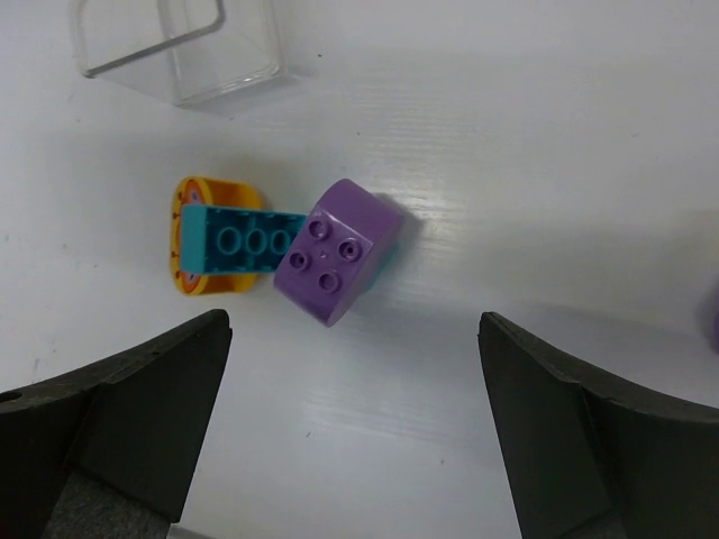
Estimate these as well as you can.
(1) To line up with the orange-yellow butterfly brick located at 230,194, should the gripper head left or head right?
Solution: left
(2) Toward which side of the photo does the teal-blue brick located at 236,241 have to be moved to sit in line with the gripper?
Solution: right
(3) Is the lateral offset of the purple brick located at 337,249 from the gripper's approach axis more than 2.8 cm? True or false?
Solution: false
